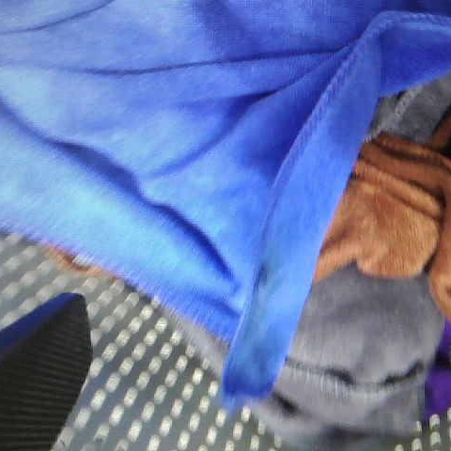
Input: The towel at x=161, y=141 within 0.18 m of the fingers' ends? Answer yes or no.
Output: Yes.
